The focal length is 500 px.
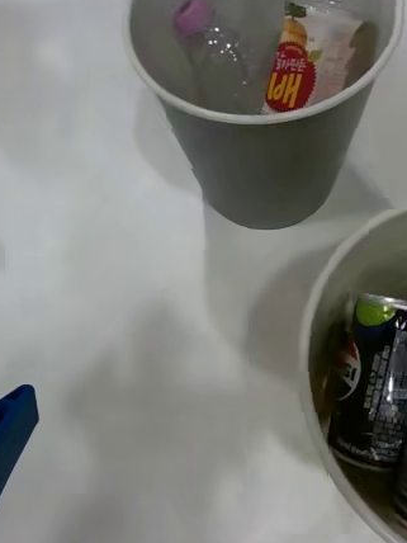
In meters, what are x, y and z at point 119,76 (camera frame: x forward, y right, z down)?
(0.643, -0.109, -0.254)

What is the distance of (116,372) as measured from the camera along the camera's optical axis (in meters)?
0.51

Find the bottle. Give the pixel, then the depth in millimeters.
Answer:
(315, 53), 375 millimeters

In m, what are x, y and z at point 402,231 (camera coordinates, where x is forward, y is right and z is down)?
(0.319, 0.129, -0.026)

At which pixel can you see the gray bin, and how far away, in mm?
(258, 180), 418 mm

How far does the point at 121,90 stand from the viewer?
2.084 ft

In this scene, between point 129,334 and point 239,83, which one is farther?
point 129,334

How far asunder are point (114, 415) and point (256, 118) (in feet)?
1.05

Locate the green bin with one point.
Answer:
(326, 282)

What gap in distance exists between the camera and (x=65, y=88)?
64.9cm

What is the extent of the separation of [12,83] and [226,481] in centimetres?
56.1

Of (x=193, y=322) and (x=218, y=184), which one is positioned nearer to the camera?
(x=218, y=184)

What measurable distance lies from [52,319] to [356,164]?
375 mm

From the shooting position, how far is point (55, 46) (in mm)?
677

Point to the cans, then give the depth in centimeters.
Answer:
(386,390), 30.9 centimeters

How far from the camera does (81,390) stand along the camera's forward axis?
508 millimetres

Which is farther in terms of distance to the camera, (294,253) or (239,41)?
(294,253)

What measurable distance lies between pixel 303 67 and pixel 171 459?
1.200 ft

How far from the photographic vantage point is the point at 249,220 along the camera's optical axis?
521mm

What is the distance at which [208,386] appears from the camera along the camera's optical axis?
495 mm

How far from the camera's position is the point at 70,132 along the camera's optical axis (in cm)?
62.3
